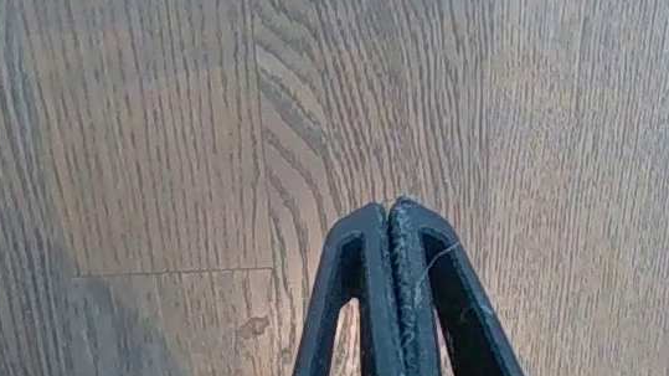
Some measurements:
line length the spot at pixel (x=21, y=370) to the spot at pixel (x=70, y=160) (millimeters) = 148
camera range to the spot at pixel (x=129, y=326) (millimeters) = 487
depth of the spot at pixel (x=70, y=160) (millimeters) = 454
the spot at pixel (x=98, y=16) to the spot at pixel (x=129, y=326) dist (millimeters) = 186
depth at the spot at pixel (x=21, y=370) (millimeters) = 499
